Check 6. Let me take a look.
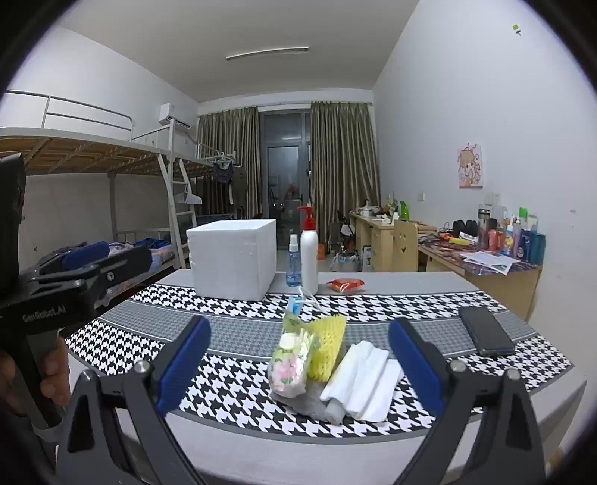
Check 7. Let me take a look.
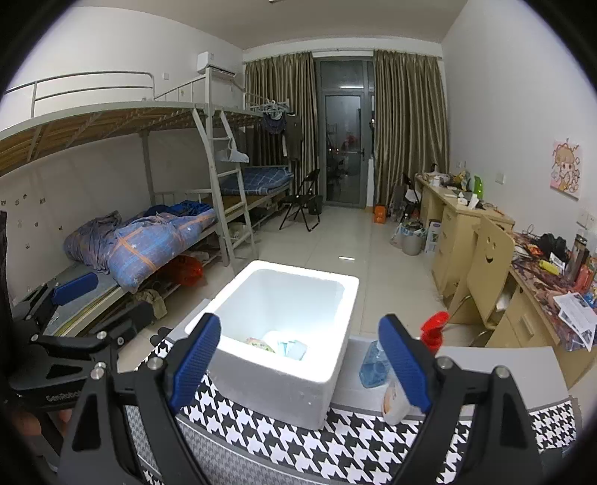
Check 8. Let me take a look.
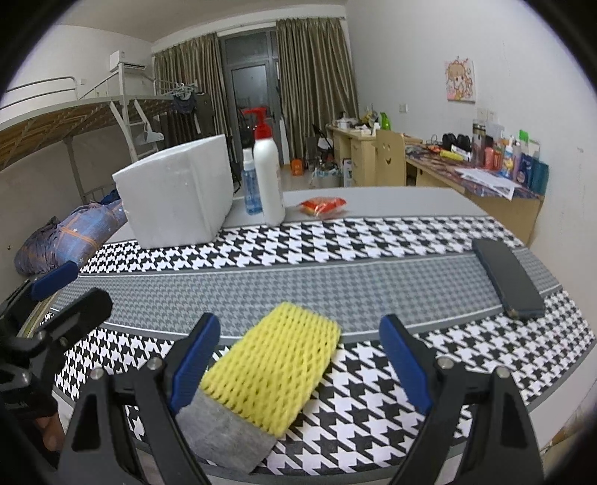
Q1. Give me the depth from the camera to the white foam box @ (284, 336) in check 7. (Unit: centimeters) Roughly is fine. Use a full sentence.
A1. From the lens, the white foam box @ (284, 336) in check 7 is about 39 centimetres away.

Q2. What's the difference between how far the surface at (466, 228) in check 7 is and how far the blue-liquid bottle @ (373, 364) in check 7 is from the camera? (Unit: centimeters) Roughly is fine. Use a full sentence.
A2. Relative to the camera, the surface at (466, 228) in check 7 is deeper than the blue-liquid bottle @ (373, 364) in check 7 by 101 centimetres.

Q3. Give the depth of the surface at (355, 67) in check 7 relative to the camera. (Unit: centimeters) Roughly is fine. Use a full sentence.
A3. From where the picture was taken, the surface at (355, 67) in check 7 is about 271 centimetres away.

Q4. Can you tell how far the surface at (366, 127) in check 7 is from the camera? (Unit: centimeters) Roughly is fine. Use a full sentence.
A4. Measured from the camera, the surface at (366, 127) in check 7 is 314 centimetres away.

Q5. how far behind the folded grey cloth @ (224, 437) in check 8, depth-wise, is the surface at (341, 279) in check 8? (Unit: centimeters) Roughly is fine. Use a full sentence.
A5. Measured from the camera, the surface at (341, 279) in check 8 sits behind the folded grey cloth @ (224, 437) in check 8 by 15 centimetres.

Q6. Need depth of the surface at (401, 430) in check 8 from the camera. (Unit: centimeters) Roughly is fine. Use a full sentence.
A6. The depth of the surface at (401, 430) in check 8 is 12 centimetres.

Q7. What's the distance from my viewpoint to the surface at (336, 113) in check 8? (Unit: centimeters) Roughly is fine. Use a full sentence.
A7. The camera sees the surface at (336, 113) in check 8 at a depth of 318 centimetres.

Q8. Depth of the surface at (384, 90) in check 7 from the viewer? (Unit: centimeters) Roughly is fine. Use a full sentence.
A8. The depth of the surface at (384, 90) in check 7 is 263 centimetres.

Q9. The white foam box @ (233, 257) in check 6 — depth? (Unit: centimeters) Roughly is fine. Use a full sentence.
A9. The estimated depth of the white foam box @ (233, 257) in check 6 from the camera is 47 centimetres.

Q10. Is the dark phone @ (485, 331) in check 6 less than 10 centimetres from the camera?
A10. Nope.

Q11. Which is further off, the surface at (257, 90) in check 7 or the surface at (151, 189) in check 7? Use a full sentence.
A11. Depth comparison of the surface at (257, 90) in check 7 and the surface at (151, 189) in check 7: the farther is the surface at (257, 90) in check 7.

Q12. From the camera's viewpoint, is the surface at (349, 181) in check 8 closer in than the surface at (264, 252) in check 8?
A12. Nope.

